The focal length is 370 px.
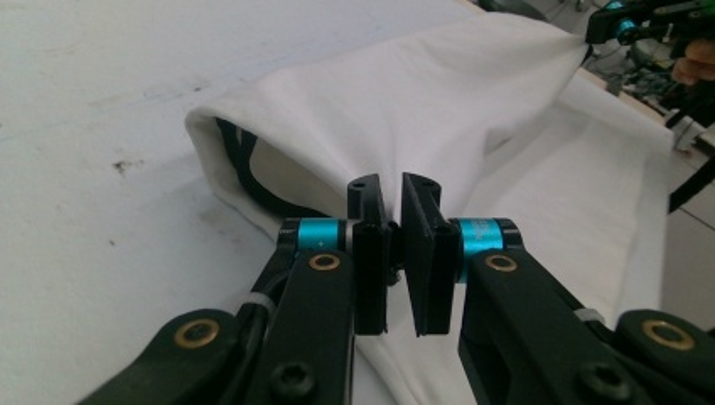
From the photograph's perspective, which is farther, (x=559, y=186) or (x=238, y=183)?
(x=559, y=186)

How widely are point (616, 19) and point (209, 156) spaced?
14.03 inches

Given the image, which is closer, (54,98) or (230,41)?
(54,98)

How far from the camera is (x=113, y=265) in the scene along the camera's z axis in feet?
0.472

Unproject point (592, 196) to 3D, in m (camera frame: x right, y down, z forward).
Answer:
(0.182, -0.005, 0.282)

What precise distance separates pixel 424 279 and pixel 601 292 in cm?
18.7

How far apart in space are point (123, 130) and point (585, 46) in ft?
1.226

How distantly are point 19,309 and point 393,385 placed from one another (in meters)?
0.137

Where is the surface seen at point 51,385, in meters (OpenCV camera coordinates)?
(-0.097, 0.058, 0.115)

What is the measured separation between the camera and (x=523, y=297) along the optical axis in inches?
2.47

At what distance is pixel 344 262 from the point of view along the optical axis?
0.074m

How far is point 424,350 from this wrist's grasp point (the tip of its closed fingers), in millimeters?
75

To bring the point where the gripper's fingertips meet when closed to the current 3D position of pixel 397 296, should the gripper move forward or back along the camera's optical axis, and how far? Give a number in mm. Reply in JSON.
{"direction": "forward", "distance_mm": 59}

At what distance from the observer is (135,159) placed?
0.179 meters

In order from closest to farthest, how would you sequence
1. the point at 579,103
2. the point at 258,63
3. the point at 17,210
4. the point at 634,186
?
the point at 17,210
the point at 258,63
the point at 634,186
the point at 579,103

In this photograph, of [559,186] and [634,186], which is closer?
[559,186]

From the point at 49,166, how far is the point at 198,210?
0.220 feet

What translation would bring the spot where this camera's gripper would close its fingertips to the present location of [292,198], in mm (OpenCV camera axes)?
(-40, -9, 57)

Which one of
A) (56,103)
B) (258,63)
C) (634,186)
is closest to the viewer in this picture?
(56,103)

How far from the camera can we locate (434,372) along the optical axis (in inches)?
6.06

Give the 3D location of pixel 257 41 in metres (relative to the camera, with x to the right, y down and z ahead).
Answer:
(-0.079, -0.127, 0.286)

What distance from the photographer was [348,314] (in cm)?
6.0

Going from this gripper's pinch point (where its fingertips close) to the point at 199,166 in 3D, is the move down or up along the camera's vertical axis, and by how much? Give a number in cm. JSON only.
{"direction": "up", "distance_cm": 2.6}

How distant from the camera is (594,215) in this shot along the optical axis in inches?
10.48

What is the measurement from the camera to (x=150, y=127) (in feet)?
0.641

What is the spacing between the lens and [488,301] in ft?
0.215

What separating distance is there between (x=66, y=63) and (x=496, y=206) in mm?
272
